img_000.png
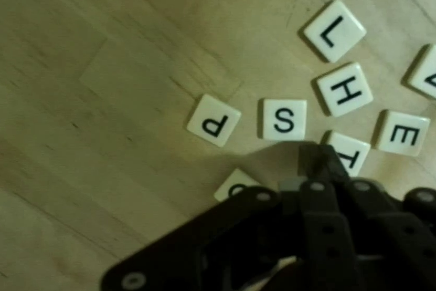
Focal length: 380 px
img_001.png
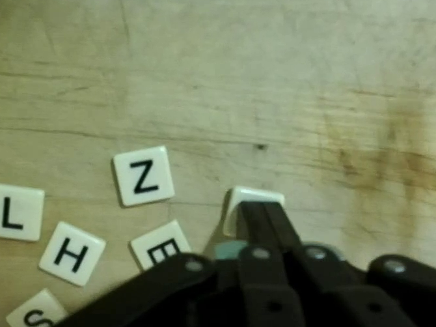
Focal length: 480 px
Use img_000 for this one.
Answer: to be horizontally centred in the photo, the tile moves left.
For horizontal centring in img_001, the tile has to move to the right.
